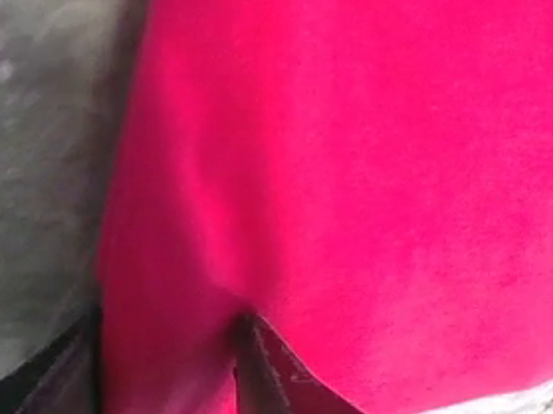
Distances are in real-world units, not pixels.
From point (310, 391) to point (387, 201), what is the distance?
0.220ft

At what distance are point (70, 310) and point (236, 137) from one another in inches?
1.79

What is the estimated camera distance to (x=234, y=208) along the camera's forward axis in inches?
5.42

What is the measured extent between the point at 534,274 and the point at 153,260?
0.359 feet

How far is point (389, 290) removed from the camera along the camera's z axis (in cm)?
17.4

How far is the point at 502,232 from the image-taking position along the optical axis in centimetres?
18.8

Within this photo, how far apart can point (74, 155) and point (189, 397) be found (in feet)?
0.192

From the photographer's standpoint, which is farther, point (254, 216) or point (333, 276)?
point (333, 276)

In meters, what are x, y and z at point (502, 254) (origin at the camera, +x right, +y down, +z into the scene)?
(0.053, 0.012, 0.191)

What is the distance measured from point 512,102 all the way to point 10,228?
0.345 ft

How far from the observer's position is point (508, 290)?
199mm

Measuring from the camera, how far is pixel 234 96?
0.416ft

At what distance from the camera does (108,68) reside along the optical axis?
4.72 inches

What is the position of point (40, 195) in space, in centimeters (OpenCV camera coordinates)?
(-3.9, -0.2, 12.5)

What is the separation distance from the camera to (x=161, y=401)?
0.151m

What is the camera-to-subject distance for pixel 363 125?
0.488 ft

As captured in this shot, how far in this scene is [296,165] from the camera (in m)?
0.141

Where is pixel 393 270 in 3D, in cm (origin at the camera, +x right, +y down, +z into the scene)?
(2.5, 1.4, 17.2)
